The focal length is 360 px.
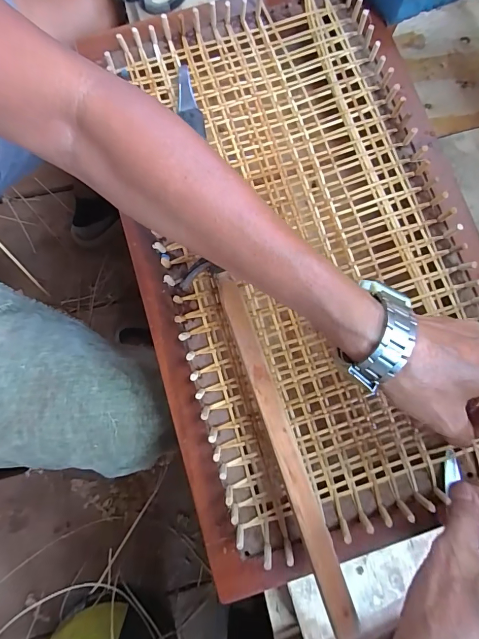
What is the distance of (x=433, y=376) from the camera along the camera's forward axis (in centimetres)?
21.2

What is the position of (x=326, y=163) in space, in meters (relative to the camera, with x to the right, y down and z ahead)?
(0.080, -0.146, 0.312)

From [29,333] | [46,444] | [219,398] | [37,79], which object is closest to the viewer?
[37,79]

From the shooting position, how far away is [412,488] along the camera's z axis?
11.87 inches

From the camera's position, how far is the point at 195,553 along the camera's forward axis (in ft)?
2.829

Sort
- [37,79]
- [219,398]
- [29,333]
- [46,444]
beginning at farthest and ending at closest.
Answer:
[29,333], [46,444], [219,398], [37,79]

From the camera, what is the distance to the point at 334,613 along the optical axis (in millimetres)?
264

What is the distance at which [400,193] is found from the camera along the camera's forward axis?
12.15 inches

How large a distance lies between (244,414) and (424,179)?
0.849ft

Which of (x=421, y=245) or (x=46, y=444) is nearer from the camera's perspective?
(x=421, y=245)

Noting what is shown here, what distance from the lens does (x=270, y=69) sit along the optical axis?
315 millimetres

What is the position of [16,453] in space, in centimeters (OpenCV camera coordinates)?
(-20.4, 11.8, 36.2)

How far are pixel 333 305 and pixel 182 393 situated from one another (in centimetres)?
15.5

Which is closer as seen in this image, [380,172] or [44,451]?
[380,172]

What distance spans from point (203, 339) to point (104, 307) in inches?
24.65

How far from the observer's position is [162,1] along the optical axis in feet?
1.171

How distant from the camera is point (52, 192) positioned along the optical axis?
2.847 ft

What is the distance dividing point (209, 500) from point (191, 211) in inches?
8.66

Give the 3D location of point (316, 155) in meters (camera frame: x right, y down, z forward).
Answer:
(0.071, -0.153, 0.311)

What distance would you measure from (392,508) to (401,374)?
145mm

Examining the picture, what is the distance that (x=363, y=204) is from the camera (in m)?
0.309

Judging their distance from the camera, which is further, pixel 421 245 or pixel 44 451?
pixel 44 451

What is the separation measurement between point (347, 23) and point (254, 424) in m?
0.385
